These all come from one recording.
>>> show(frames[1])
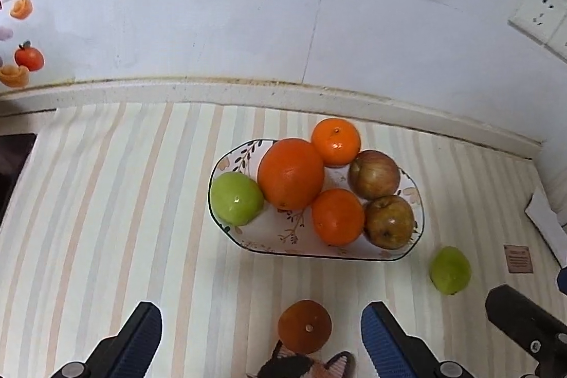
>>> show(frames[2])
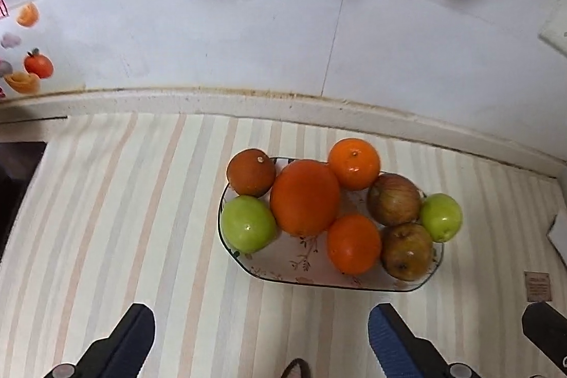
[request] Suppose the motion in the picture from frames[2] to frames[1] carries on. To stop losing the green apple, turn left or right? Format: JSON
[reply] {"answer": "left"}
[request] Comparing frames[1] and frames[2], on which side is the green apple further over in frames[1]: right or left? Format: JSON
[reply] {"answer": "left"}
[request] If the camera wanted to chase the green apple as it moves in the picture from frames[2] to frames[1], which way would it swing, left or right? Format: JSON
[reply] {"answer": "left"}
